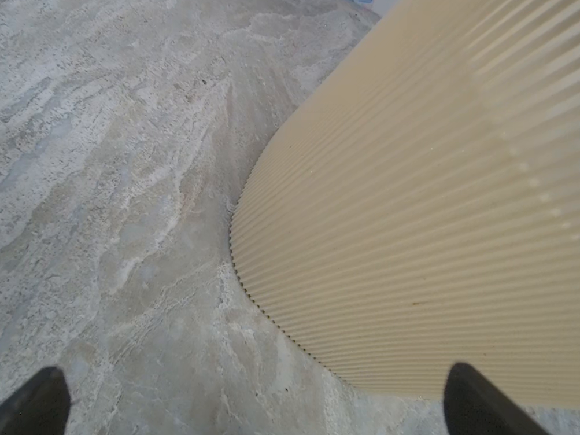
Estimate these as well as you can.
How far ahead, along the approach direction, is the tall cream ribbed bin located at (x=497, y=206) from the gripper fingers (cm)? 5.4 cm
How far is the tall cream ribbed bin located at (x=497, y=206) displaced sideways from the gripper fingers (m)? Right: 0.086 m
